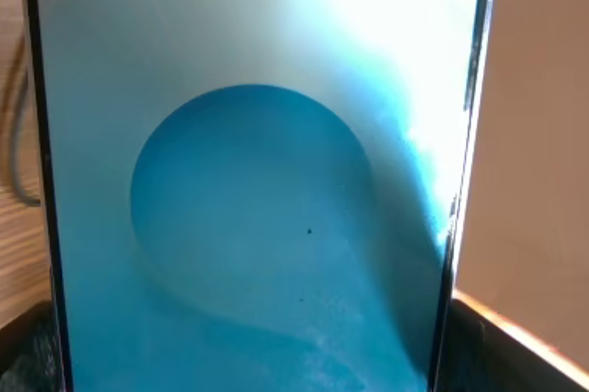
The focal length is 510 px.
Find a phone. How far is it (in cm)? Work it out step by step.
Position in the image: (257, 35)
Endpoints: (41, 163), (469, 168)
Apparent size = sqrt((469 - 41)^2 + (168 - 163)^2) = 428 px
Actual size: about 6.9 cm
Depth = focal length * actual size / apparent size = 510 * 6.9 / 428 = 8.2 cm
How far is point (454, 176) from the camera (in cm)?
8.1
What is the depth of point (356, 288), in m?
0.09
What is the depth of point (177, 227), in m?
0.08
